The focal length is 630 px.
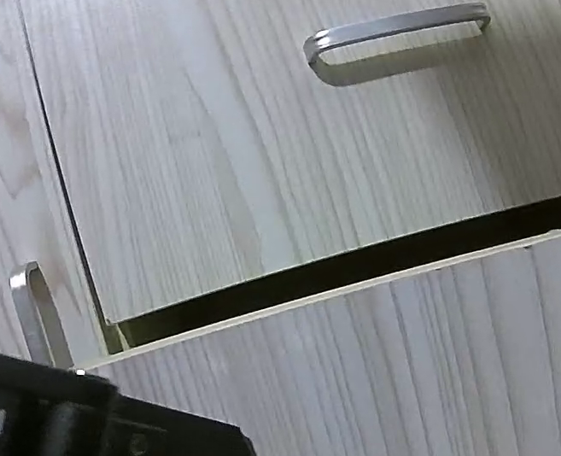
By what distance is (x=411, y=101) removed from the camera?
13.15 inches

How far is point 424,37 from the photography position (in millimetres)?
334

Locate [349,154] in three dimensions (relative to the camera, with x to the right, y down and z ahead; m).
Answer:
(0.035, -0.039, 0.332)

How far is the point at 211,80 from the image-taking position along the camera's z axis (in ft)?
1.089

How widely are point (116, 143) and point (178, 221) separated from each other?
0.178 ft

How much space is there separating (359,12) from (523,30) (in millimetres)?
94

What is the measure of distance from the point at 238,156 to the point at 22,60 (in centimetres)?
13.8

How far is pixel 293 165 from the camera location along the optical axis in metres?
0.332

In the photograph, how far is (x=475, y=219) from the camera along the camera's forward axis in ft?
1.121

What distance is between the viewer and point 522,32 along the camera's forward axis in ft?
1.107

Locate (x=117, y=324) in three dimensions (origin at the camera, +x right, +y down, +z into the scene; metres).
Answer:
(-0.088, 0.050, 0.336)

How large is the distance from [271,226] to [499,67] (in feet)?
0.508

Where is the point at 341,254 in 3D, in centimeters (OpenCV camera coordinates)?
(3.3, 1.4, 34.2)

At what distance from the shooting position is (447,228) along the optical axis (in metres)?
0.342

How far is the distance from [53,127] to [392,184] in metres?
0.185

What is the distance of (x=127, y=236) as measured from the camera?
33.0cm

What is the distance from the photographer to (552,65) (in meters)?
0.337

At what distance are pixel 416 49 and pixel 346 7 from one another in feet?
0.144
